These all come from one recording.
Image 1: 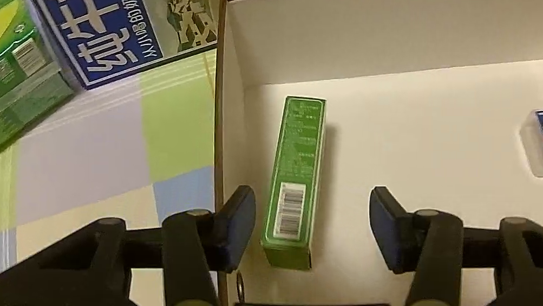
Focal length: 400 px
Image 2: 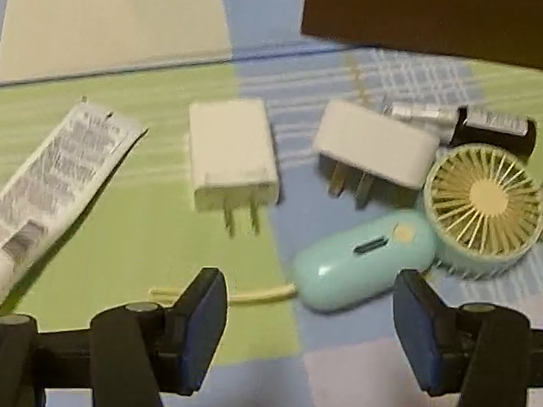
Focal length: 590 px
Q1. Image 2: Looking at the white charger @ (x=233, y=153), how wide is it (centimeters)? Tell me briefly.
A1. About 4.2 cm across.

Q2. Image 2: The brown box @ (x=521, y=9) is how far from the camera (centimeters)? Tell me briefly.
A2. The depth is 32.7 cm.

